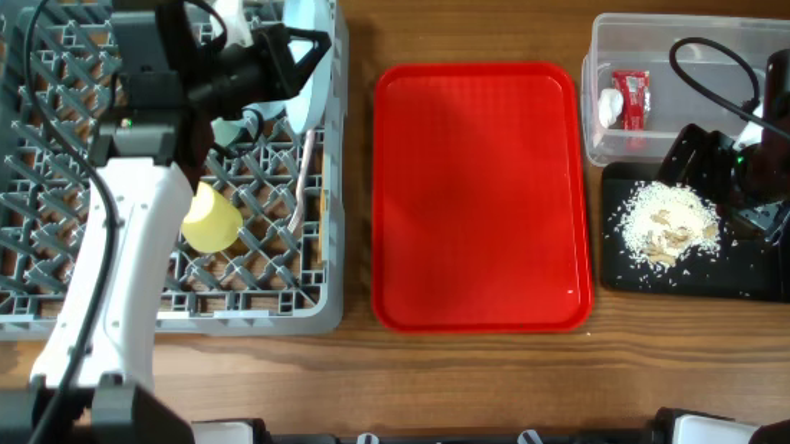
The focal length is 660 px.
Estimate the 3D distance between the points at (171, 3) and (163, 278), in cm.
22.2
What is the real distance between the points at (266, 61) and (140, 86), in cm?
12.0
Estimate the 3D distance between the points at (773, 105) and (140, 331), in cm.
54.6
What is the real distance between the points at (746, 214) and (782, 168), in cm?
13.6
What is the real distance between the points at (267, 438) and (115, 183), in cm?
35.0
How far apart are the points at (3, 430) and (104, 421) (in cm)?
6.0
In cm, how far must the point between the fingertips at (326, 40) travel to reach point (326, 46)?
0.9
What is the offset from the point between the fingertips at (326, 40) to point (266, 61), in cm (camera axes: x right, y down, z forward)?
-4.3, 4.2, -8.6
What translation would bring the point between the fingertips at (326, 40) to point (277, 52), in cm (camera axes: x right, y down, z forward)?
-3.0, 3.6, -9.6
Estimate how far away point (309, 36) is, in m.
0.68
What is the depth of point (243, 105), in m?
0.63
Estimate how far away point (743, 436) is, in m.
0.54
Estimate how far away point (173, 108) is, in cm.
52.3
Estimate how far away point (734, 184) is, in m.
0.63
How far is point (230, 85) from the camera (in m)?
0.60
